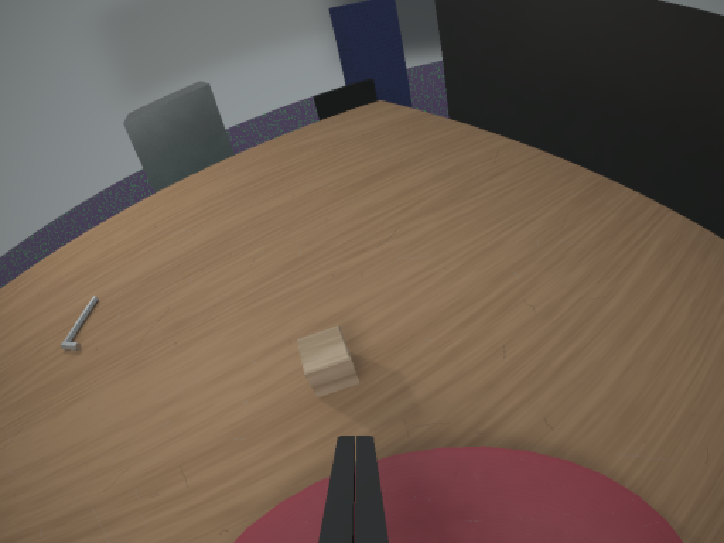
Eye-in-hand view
[request] Is the cube at pixel x=327, y=362 to the gripper's left or to its right?
[reply] left
[request] does the gripper need to shift right to line up with the hex key at pixel x=78, y=327
Write 1 for yes and 0 for no.
[reply] 0
[request] Is the surface at x=375, y=303 located on the left relative to the gripper in this image? Write 1 for yes and 0 for no.
[reply] 0
[request] Would the jaws have to travel up or down in the wrist-cam image to be aimed directly at the surface at x=570, y=214?
[reply] up
